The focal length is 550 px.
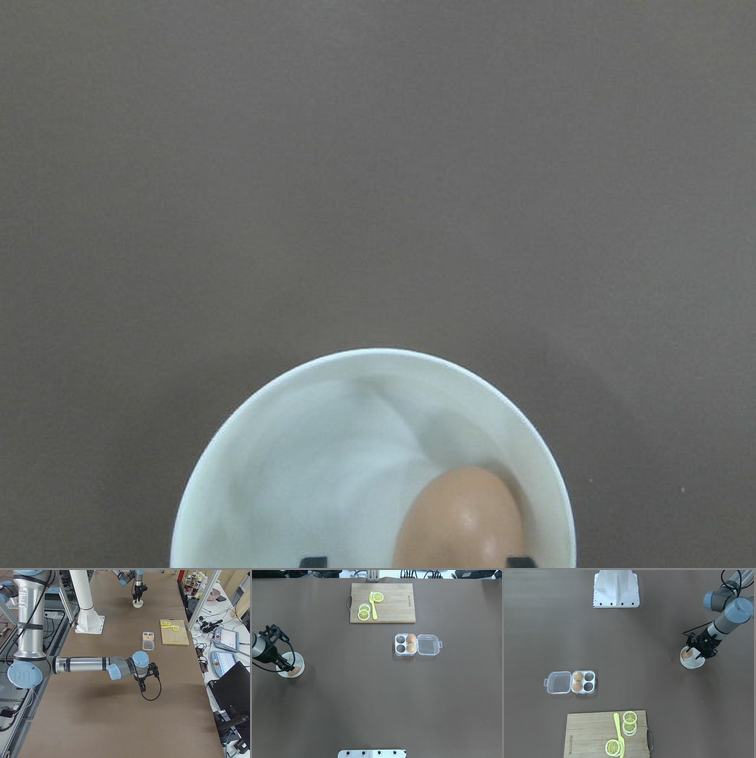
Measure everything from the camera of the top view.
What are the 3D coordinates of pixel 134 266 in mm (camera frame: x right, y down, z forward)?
(-91, -8, 205)

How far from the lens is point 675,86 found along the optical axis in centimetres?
24.4

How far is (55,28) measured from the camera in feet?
0.697

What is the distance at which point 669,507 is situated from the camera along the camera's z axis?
21.9cm

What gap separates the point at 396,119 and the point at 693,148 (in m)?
0.132

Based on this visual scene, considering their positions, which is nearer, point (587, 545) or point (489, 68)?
point (587, 545)

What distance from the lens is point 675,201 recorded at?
0.776 feet

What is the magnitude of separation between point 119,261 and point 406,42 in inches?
5.73

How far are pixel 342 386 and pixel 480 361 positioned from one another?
0.057 m

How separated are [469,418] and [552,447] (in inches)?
1.95

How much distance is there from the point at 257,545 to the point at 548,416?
11.9cm

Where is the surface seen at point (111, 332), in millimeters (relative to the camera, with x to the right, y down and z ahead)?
(-98, 16, 201)

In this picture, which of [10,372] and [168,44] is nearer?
[10,372]

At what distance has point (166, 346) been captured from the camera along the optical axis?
203 mm

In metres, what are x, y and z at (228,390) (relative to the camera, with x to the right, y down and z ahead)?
(-0.056, 0.039, 0.204)

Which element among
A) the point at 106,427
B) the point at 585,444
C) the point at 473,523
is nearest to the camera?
the point at 473,523

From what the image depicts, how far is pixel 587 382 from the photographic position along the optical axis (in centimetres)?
22.2

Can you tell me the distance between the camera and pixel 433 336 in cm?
21.6

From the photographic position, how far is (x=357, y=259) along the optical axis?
0.709 ft

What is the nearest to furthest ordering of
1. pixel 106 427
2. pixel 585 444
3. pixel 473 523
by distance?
pixel 473 523 < pixel 106 427 < pixel 585 444

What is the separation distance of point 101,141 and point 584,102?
0.198 m

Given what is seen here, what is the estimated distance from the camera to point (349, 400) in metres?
0.199

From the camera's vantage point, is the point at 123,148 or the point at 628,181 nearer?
the point at 123,148
